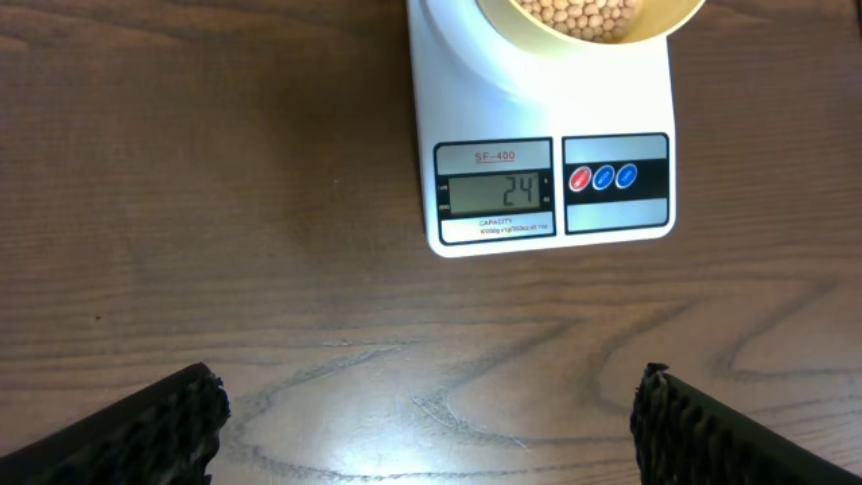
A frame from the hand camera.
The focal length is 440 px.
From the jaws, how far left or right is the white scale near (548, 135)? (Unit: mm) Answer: 64 millimeters right
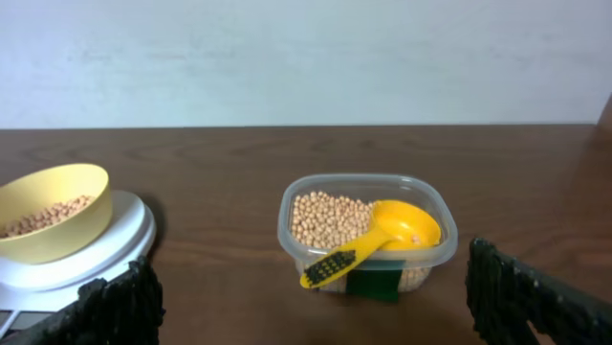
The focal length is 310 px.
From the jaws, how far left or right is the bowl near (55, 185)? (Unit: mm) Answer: 280 millimeters left
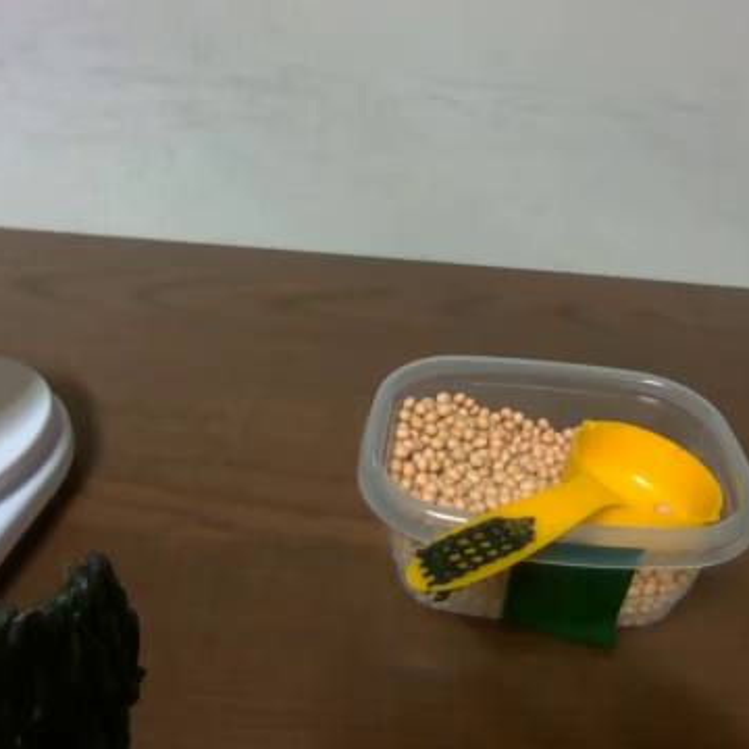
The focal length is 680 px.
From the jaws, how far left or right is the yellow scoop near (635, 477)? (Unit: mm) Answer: 81 millimeters right
